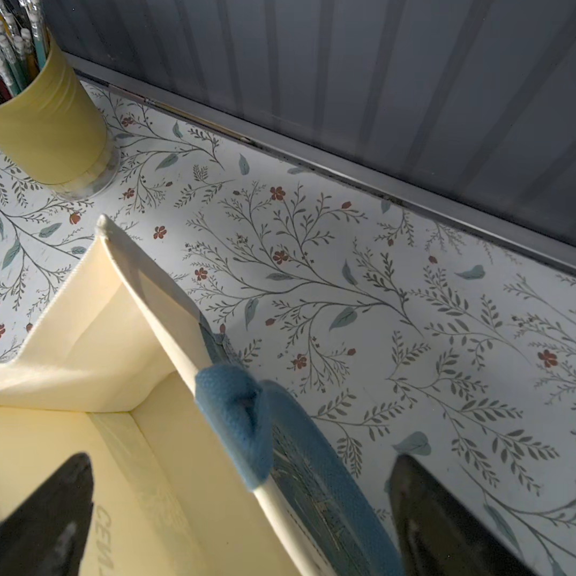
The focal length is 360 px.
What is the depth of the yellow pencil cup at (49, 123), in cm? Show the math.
Actual size ≈ 10.1 cm
Edge pixels: (4, 154), (89, 97)
Apparent size = sqrt((89 - 4)^2 + (154 - 97)^2) = 102 px
Distance = focal length * actual size / apparent size = 360 * 10.1 / 102 = 35.6 cm
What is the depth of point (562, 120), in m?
0.29
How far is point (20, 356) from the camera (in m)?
0.15
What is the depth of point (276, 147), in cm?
45.2
